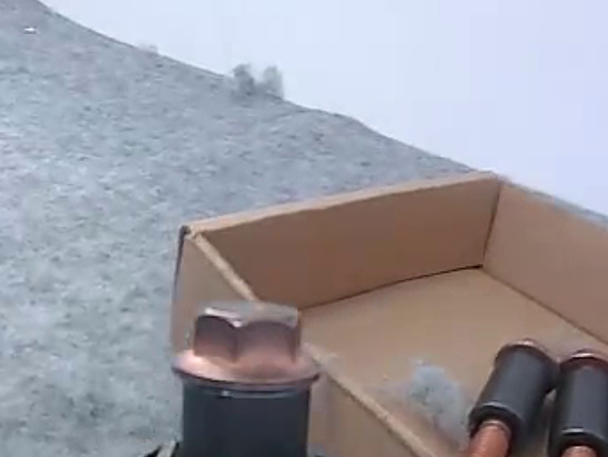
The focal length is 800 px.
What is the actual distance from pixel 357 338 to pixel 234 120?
22.6 cm

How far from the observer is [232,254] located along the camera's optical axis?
240 millimetres

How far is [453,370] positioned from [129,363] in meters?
0.104

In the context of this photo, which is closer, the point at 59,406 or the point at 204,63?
the point at 59,406

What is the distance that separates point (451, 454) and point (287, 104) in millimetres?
323

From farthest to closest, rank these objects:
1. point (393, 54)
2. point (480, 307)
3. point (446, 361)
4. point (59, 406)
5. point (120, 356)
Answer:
point (393, 54), point (480, 307), point (446, 361), point (120, 356), point (59, 406)

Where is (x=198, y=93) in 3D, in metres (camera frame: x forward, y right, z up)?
(0.501, -0.065, 0.082)

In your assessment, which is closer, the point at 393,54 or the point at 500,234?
the point at 500,234

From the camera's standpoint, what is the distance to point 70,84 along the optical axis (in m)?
0.481

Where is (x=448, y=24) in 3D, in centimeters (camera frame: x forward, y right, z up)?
(44.8, 7.8, 10.9)

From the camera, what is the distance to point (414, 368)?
25.7 centimetres

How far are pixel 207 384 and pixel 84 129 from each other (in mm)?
337

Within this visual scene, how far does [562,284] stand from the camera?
0.302 m

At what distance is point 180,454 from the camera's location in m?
0.111

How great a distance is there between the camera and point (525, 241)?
0.314 meters

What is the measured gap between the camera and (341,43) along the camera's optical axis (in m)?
0.489

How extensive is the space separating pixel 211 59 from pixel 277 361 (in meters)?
0.463

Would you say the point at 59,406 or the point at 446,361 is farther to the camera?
the point at 446,361

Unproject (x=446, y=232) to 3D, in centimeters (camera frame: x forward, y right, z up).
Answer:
(31.0, 5.5, -0.2)

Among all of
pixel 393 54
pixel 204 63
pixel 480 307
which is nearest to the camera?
pixel 480 307

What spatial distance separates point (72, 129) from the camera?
1.362ft

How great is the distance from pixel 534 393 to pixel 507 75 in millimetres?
241

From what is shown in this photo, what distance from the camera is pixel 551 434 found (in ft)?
0.742
